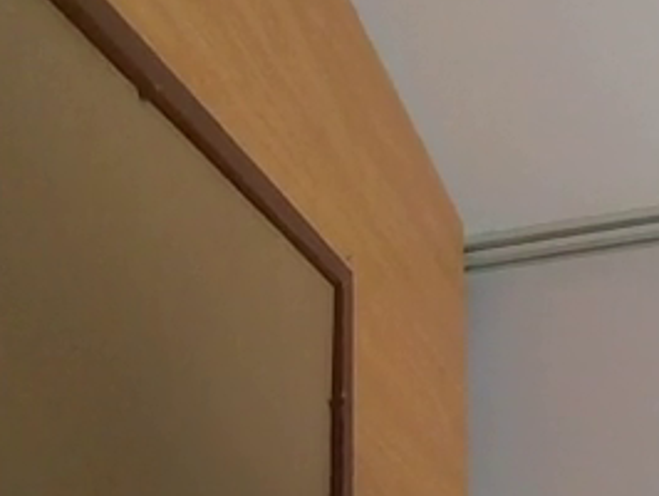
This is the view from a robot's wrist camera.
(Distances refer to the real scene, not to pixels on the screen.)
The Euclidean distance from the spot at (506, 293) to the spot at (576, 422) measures 0.16 metres.
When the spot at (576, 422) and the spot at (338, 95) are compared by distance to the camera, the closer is the spot at (338, 95).
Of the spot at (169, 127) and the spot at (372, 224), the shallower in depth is the spot at (169, 127).
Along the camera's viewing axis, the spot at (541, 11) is 0.73 metres out.
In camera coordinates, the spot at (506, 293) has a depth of 0.96 metres.
